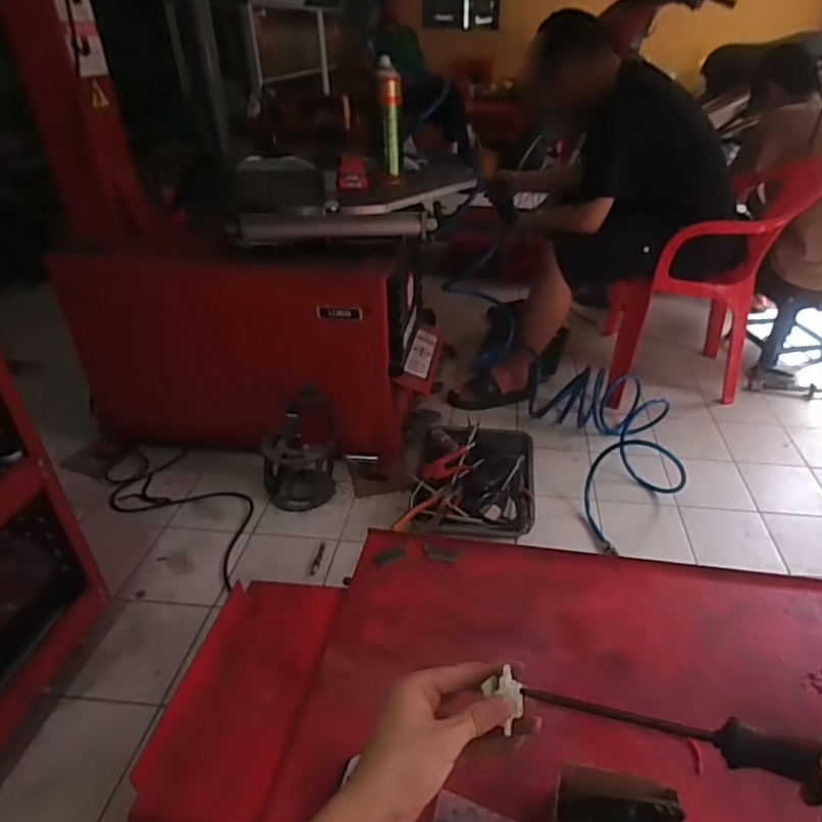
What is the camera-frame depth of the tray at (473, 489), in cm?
143.0
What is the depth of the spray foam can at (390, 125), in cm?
113.9
